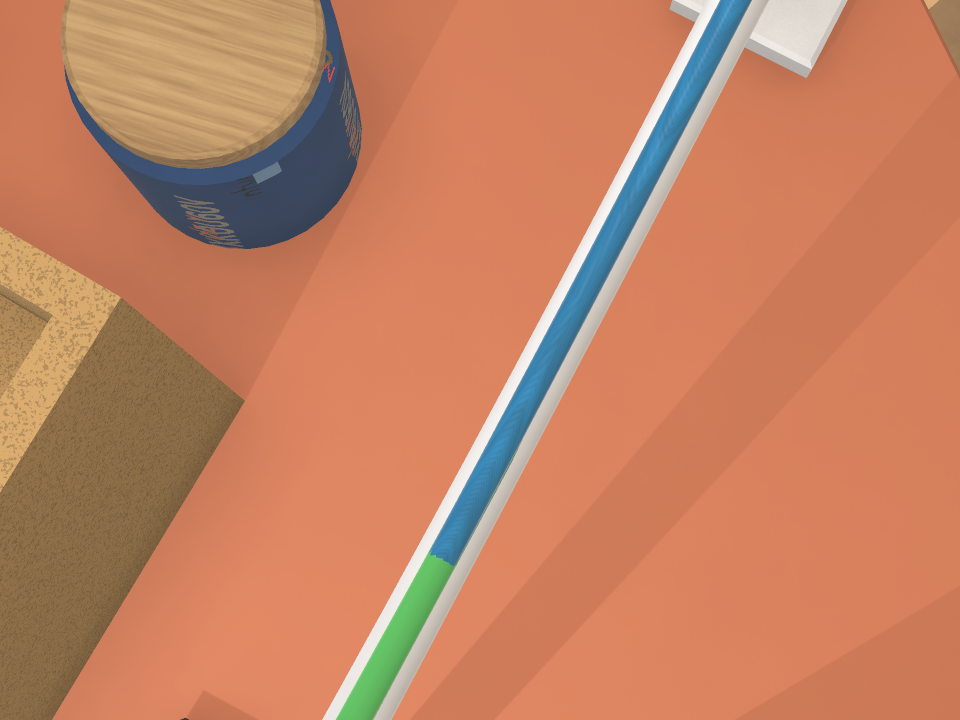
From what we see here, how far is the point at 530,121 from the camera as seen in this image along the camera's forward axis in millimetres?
653

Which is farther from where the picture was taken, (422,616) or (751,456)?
(751,456)

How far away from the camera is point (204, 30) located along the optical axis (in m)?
0.528

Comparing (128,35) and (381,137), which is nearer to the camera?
(128,35)

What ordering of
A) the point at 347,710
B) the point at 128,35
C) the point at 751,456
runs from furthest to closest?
1. the point at 751,456
2. the point at 128,35
3. the point at 347,710

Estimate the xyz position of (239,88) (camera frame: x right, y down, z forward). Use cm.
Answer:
(-7.2, -8.2, 52.5)

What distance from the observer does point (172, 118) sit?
0.524 m

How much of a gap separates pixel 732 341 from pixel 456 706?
0.166 metres

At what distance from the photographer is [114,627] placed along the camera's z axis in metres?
0.628

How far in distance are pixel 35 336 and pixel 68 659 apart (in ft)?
0.399

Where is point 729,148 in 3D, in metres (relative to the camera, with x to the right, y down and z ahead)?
(0.093, -0.079, 0.651)

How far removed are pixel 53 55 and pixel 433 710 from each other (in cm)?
28.1

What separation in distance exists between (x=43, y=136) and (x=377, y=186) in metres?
0.126

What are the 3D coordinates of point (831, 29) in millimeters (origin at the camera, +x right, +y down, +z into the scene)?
(129, -122, 644)

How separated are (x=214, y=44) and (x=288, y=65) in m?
0.023

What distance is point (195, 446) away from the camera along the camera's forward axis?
1.967ft

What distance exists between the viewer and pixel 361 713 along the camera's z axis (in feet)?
1.157

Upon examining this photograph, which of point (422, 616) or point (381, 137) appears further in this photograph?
point (381, 137)

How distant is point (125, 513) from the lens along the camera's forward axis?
55.4cm

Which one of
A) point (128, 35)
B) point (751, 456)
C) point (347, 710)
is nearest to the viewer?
point (347, 710)

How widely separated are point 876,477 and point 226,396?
0.772 ft

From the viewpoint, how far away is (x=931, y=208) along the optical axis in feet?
2.126

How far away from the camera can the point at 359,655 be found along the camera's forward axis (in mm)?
375
